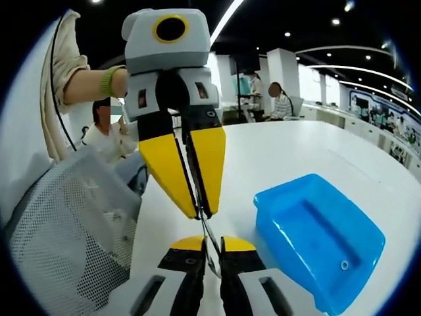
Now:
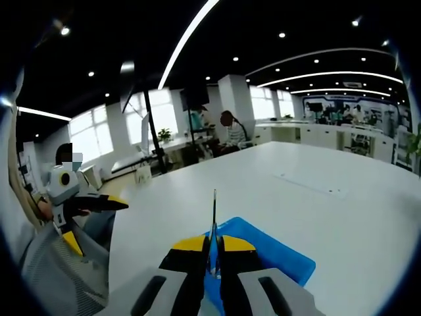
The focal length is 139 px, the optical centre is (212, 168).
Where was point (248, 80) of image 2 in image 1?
[298, 58]
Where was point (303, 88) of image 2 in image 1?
[352, 80]
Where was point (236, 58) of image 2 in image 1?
[288, 34]
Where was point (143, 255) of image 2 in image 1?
hidden
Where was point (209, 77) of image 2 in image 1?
[258, 47]
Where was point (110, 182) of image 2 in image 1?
hidden
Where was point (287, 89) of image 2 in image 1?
[336, 76]
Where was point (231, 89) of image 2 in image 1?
[280, 63]
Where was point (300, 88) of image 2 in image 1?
[349, 79]
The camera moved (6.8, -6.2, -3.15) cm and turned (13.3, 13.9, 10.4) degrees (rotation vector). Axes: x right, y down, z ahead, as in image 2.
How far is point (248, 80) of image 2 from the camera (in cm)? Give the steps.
Same point in image 1: (298, 58)
Lens distortion: too large to triangulate
Depth by eye ≈ 428.5 cm
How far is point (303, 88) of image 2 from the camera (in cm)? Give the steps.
Same point in image 1: (352, 80)
Lens distortion: too large to triangulate
Depth by eye ≈ 447.3 cm
